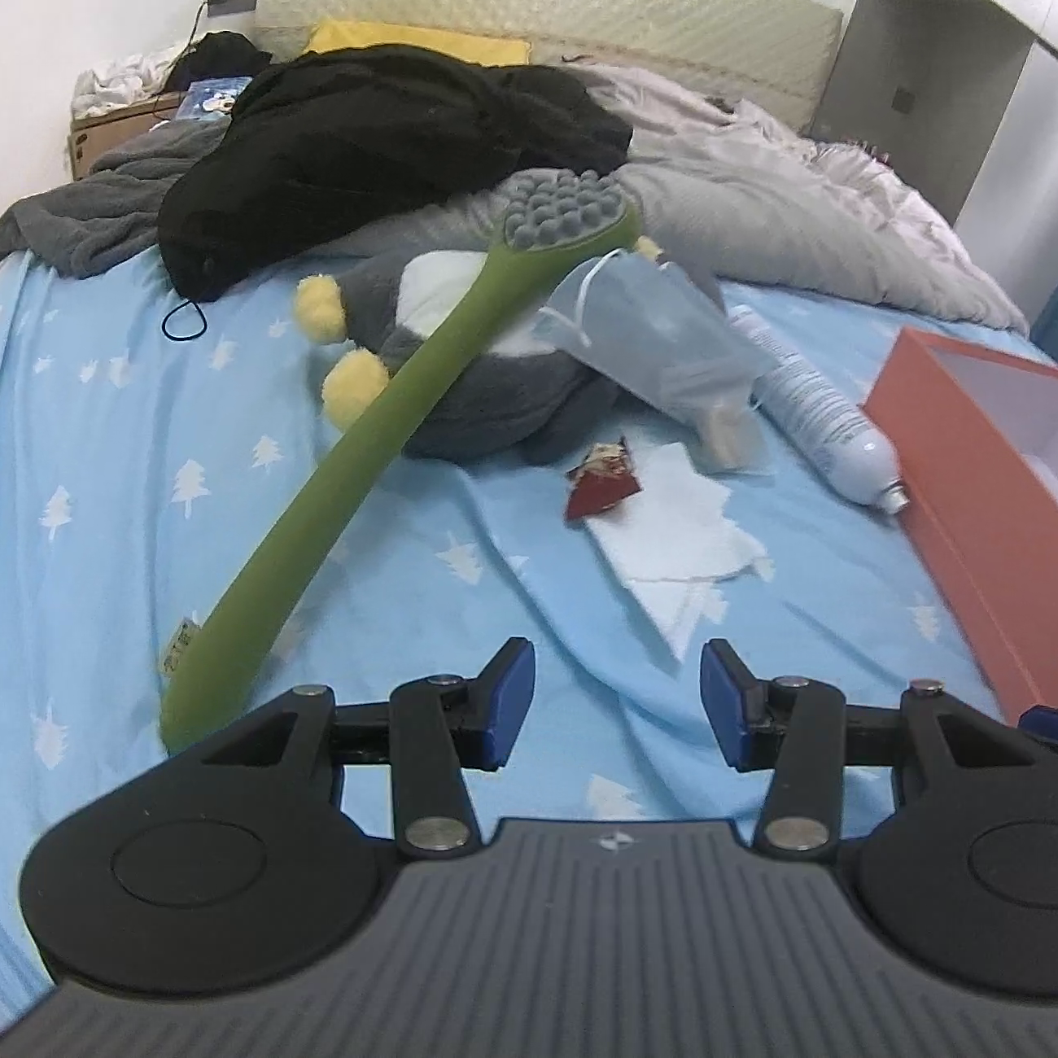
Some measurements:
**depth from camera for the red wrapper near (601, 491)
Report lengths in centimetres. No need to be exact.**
The camera is 36 cm from the red wrapper near (601, 491).

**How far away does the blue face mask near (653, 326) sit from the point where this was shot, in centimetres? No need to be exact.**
Looks like 39 cm.

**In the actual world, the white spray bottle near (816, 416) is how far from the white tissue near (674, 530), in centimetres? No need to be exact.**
That's roughly 17 cm.

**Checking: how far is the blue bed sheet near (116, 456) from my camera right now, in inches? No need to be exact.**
It's roughly 12 in from the lens.

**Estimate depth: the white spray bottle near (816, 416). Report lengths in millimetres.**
Somewhere near 458 mm.

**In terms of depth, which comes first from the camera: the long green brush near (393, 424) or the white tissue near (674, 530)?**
The long green brush, by the look of it.

